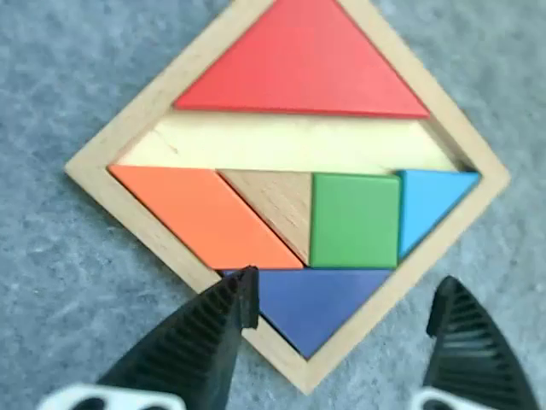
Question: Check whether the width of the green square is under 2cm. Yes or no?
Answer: no

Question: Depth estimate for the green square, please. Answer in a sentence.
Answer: The green square sits about 15.6cm away.

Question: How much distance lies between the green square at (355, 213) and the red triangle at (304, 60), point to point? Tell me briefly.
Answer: Roughly 6.3cm.

